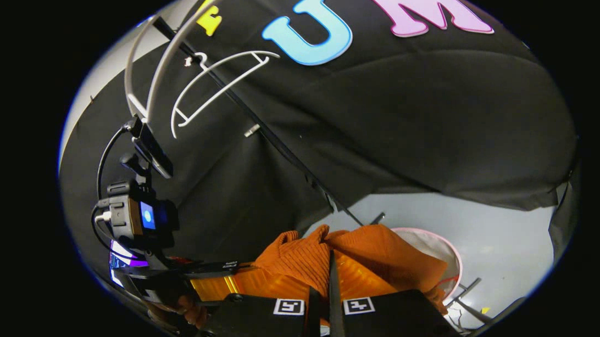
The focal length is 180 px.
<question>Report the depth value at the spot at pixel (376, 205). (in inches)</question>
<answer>51.8 in.</answer>
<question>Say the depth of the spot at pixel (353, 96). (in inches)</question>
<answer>24.3 in.</answer>
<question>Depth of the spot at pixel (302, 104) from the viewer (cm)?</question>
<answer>76.6 cm.</answer>
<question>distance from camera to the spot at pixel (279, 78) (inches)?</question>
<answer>26.9 in.</answer>
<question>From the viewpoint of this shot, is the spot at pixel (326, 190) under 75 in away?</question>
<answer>Yes.</answer>
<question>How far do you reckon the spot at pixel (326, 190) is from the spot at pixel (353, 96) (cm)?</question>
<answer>76.3 cm.</answer>
